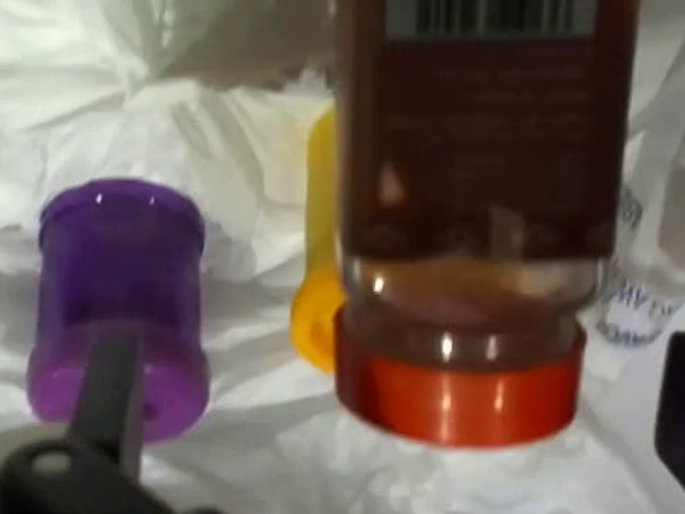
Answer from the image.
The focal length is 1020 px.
which one is more distant the point at (659, 67) or the red-capped bottle at (487, 124)
=> the point at (659, 67)
Tell me the distance from the viewpoint to the point at (311, 399). Measure in cm. Round it.
=> ~32 cm
Where along the depth axis is the point at (466, 304), counting from the camera? Measure in cm. Round it.
=> ~17 cm
Depth order question: does the point at (186, 213) come after the point at (541, 124) going away from the camera? (yes/no)
=> yes
Is the point at (260, 239) less than 20 cm away from where the picture was taken? (yes/no)
=> no
At what distance from the camera does the point at (217, 296) appear? Measure in cm. Round it.
=> ~29 cm
What's the straight distance from the point at (466, 304) over to the point at (541, 124)? Measure in cm. Round it.
=> ~3 cm
